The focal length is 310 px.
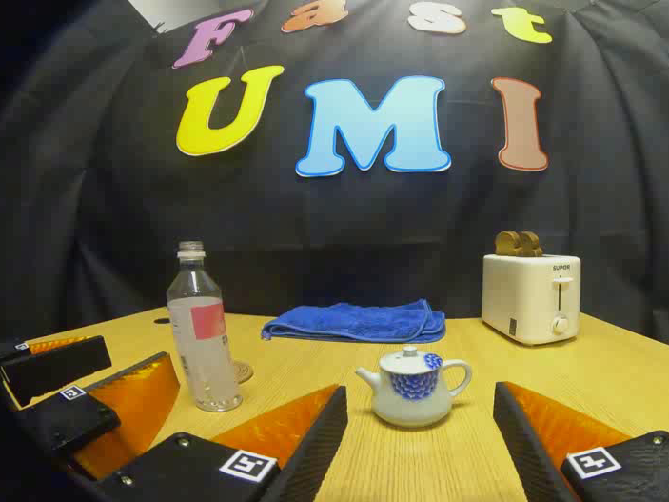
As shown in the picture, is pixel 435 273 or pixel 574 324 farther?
pixel 435 273

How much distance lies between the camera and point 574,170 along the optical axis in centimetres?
53.5

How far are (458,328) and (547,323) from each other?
20.8 cm

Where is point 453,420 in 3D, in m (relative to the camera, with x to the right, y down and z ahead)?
(0.102, 0.187, 0.231)

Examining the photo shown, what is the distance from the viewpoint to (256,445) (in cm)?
8.8

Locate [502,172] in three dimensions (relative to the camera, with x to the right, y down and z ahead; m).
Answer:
(0.362, -0.204, 0.574)

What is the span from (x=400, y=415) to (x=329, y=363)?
8.60 inches

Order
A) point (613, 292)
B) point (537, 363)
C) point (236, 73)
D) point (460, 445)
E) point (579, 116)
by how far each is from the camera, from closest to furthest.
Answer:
1. point (460, 445)
2. point (537, 363)
3. point (613, 292)
4. point (579, 116)
5. point (236, 73)

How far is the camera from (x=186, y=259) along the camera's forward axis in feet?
0.95

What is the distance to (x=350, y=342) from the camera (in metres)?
0.52

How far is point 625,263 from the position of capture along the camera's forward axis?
1.461 ft

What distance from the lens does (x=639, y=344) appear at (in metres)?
0.26

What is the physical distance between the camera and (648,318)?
0.38 meters

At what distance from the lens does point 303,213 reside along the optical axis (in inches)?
25.84

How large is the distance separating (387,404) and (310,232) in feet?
1.56

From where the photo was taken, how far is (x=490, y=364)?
1.148 feet

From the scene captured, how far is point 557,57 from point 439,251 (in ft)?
2.61

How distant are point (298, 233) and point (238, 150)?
0.29 m

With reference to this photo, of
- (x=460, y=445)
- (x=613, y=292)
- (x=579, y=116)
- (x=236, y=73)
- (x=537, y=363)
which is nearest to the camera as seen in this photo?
(x=460, y=445)

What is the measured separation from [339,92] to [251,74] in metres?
0.29

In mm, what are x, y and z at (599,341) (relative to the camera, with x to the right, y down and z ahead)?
(418, 172, 330)

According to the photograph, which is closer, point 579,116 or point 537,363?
point 537,363

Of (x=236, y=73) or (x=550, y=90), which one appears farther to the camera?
(x=236, y=73)
